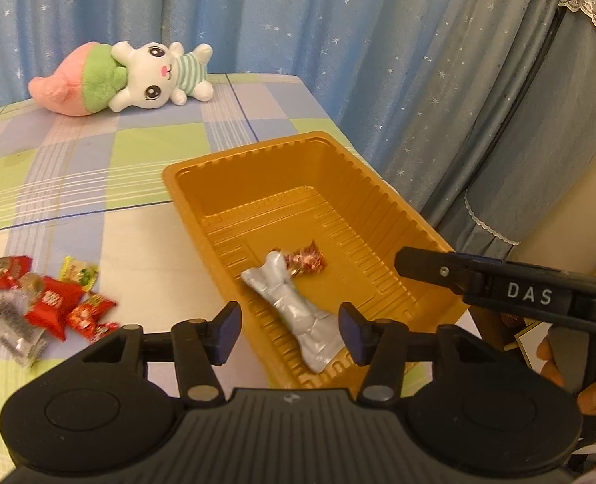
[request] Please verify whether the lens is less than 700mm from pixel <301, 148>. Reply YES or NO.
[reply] YES
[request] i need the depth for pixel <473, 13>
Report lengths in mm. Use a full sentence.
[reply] Pixel <473, 13> is at a depth of 669mm.
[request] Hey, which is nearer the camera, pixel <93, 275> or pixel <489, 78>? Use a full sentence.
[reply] Out of pixel <93, 275> and pixel <489, 78>, closest to the camera is pixel <93, 275>.
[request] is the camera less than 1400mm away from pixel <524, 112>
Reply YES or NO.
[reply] YES
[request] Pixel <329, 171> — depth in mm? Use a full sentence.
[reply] In camera coordinates, pixel <329, 171> has a depth of 364mm.
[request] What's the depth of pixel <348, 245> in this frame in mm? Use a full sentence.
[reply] The photo places pixel <348, 245> at a depth of 338mm.
